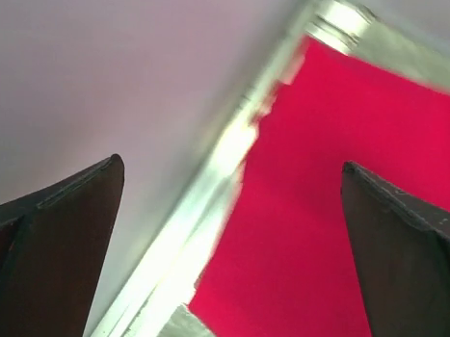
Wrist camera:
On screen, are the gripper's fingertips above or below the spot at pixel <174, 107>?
Below
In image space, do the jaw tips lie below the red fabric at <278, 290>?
No
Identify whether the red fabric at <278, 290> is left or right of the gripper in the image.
Right
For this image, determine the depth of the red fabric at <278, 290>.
0.263 m
